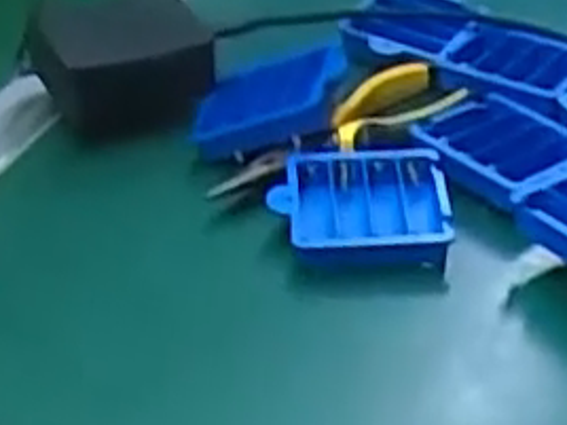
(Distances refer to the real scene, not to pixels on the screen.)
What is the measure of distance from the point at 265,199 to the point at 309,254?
0.130ft

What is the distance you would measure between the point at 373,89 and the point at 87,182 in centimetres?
15.2

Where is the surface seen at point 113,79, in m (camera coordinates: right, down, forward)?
(-0.084, -0.066, 0.643)

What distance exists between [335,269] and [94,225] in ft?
0.367

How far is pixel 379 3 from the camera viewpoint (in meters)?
0.744

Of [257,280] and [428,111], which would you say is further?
[428,111]

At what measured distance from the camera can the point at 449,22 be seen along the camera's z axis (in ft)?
2.353

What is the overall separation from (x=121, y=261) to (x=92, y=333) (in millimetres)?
46

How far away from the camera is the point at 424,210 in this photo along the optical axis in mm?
591

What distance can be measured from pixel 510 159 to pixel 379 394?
0.147m

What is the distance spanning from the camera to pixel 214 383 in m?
0.511

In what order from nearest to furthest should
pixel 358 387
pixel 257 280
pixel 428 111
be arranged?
pixel 358 387
pixel 257 280
pixel 428 111

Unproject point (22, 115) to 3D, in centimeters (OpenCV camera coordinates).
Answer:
(-14.0, -5.2, 70.1)

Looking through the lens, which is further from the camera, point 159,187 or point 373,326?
point 159,187

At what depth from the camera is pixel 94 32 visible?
651 millimetres

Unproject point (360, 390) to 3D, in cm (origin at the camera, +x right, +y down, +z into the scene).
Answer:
(3.0, 6.9, 50.8)

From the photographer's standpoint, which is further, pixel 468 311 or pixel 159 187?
pixel 159 187

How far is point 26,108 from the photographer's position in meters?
0.701

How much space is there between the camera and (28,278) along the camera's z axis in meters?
0.564

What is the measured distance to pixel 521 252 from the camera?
0.579m

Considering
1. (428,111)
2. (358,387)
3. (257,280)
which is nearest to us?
(358,387)

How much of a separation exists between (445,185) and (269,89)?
0.124 m

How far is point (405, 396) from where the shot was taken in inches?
20.00
